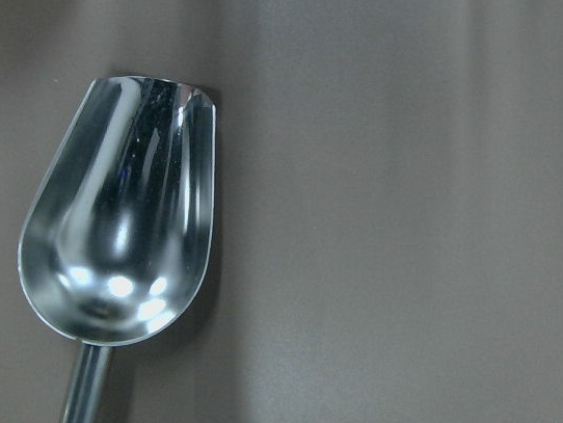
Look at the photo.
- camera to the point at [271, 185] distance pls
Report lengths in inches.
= 11.0
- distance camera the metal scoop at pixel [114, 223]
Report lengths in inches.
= 9.7
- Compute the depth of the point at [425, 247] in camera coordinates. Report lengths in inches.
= 11.0
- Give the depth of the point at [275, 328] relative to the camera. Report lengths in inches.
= 11.1
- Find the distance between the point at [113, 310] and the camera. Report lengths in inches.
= 9.6
